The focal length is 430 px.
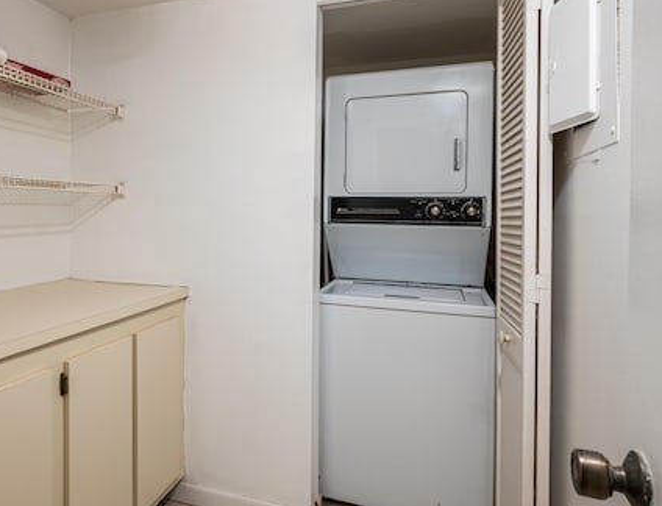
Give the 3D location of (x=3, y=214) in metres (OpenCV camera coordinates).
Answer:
(-1.55, -0.18, 1.86)

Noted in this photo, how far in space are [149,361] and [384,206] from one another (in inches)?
52.9

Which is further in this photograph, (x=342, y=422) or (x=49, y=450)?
(x=342, y=422)

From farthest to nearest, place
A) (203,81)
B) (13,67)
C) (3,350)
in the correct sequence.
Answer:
(203,81) > (13,67) > (3,350)

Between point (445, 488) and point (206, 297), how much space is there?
1398mm

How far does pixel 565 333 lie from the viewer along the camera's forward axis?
1.43 m

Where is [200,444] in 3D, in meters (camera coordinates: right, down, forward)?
(-0.65, 0.94, 2.12)

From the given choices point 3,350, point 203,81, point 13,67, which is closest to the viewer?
point 3,350

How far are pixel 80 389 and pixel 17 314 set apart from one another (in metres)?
0.37

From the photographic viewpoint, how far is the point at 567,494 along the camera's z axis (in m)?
1.45

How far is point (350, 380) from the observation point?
213 cm

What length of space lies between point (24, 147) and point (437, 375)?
226cm

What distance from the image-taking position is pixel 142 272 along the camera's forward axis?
2.12 meters

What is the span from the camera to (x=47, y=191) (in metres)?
2.08

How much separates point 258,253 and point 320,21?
1.13 meters

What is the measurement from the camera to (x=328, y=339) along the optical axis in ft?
7.05

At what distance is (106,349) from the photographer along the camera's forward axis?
1.54m

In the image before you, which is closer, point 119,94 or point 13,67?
point 13,67

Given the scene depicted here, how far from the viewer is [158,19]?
6.66 feet

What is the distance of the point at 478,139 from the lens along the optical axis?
7.03ft

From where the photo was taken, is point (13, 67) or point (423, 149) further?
point (423, 149)

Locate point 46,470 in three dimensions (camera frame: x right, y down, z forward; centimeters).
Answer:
(-90, 68, 131)

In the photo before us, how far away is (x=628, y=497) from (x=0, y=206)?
2365mm
